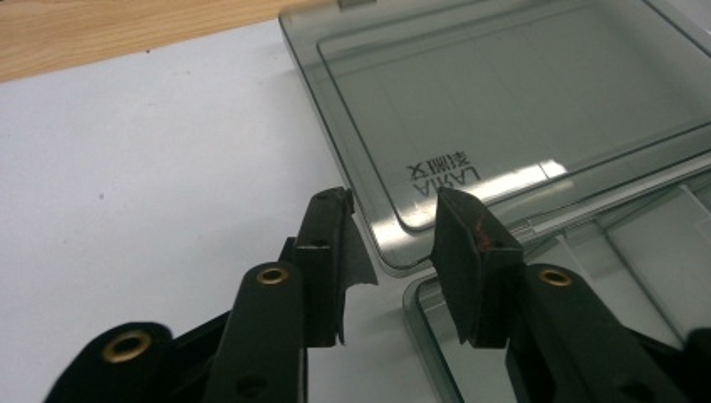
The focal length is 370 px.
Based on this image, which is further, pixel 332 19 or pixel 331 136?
pixel 332 19

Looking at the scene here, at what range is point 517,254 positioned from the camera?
72mm

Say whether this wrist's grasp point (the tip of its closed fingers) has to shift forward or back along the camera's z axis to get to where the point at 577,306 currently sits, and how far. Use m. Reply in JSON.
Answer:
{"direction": "back", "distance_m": 0.053}

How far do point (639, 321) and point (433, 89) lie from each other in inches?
5.33

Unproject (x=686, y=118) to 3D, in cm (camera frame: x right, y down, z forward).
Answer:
(16.9, -4.3, 18.4)

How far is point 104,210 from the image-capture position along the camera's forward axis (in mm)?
158

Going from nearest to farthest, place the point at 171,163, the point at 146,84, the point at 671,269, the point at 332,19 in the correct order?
the point at 671,269
the point at 171,163
the point at 146,84
the point at 332,19

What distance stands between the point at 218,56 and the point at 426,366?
185mm

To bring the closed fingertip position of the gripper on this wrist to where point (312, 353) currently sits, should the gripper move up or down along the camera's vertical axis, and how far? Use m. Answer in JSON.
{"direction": "down", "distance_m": 0.049}

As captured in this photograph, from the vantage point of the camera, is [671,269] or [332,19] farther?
[332,19]

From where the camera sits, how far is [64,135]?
6.89 inches

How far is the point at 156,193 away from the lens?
0.162 m

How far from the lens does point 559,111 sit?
185 millimetres

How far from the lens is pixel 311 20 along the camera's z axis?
0.698ft

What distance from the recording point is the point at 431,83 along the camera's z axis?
0.630ft

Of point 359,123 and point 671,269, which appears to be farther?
point 359,123

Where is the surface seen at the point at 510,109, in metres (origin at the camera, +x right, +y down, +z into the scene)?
(0.079, -0.047, 0.185)

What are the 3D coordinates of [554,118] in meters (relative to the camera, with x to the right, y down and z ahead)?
(0.100, -0.042, 0.183)

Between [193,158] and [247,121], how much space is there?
3.1 cm

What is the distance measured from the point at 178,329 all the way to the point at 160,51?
15.2 centimetres

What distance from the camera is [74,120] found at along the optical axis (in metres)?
0.179

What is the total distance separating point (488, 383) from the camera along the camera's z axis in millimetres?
130

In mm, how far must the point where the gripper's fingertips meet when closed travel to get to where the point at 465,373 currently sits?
65

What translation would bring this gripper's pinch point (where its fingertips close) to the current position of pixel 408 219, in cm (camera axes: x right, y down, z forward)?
(1.3, 0.0, 4.3)

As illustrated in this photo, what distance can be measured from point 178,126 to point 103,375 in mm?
149

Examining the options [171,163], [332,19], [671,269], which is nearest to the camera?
[671,269]

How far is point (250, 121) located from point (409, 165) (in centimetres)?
8.1
